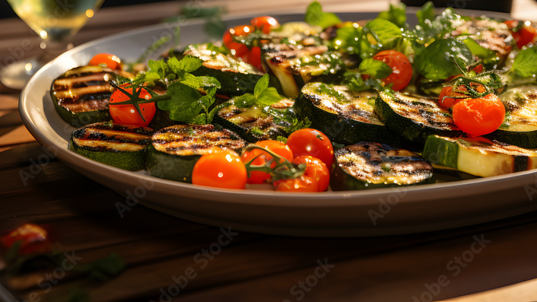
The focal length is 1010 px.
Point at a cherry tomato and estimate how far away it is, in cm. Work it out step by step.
Position in the image: (220, 170)
Edges: (193, 170), (246, 171)
Span in the image = sqrt((246 - 193)^2 + (171 - 170)^2) = 53 px
Real span: about 2.6 cm
Depth = focal length * real span / span in the image = 1010 * 2.6 / 53 = 49.5 cm
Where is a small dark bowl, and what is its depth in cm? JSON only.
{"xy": [457, 0], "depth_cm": 83.5}
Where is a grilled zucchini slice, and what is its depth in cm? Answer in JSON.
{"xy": [480, 156], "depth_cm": 51.4}
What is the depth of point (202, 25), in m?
0.749
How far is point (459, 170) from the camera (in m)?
0.522
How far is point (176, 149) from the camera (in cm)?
52.0
